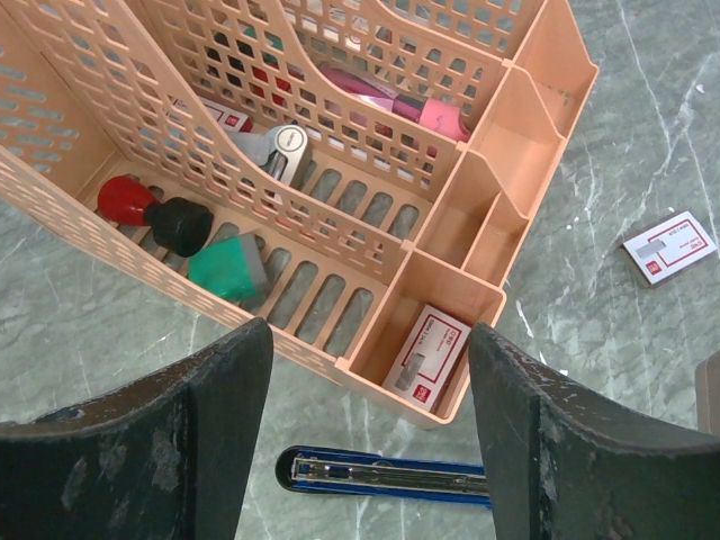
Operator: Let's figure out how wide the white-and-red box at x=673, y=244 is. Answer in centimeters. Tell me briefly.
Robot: Just about 4.0 centimetres.
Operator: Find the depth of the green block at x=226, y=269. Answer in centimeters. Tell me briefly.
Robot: Roughly 34.5 centimetres from the viewpoint.
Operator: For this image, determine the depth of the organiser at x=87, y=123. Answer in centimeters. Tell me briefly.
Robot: I'd say 34.8 centimetres.
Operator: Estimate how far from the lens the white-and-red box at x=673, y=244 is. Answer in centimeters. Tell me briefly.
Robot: I'd say 38.5 centimetres.
